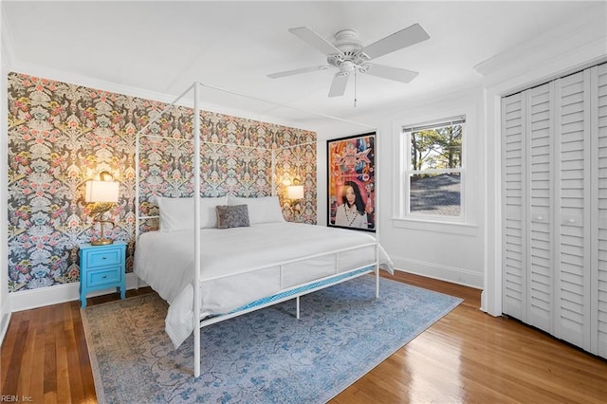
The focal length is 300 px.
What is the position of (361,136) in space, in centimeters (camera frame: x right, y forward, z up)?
(94, 489, 106)

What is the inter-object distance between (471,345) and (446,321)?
1.35ft

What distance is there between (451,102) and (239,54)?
2700 mm

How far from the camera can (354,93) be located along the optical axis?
377cm

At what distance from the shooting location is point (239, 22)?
2.18 m

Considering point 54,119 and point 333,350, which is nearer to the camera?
point 333,350

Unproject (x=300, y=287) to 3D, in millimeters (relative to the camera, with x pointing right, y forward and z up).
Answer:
(-28, 2531, -714)

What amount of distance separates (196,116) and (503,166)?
266 centimetres

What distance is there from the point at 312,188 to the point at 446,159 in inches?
92.2

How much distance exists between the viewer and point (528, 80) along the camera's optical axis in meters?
2.50

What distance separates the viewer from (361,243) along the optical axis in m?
3.09

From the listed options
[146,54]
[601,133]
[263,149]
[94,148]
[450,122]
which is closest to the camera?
[601,133]

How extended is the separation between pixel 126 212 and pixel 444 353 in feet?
11.6

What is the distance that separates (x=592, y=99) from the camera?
7.00ft

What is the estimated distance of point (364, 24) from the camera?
2189 mm

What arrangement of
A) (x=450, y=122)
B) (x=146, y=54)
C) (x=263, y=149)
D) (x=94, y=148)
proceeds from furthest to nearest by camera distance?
(x=263, y=149)
(x=450, y=122)
(x=94, y=148)
(x=146, y=54)

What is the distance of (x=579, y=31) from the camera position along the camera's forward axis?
2164mm

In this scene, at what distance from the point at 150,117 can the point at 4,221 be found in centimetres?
179

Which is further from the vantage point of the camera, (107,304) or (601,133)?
(107,304)

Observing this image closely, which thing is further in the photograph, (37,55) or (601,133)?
(37,55)

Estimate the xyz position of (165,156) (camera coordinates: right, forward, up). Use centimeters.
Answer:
(-175, 386, 57)

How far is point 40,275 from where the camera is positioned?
10.0 feet

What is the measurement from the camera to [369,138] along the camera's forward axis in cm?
479
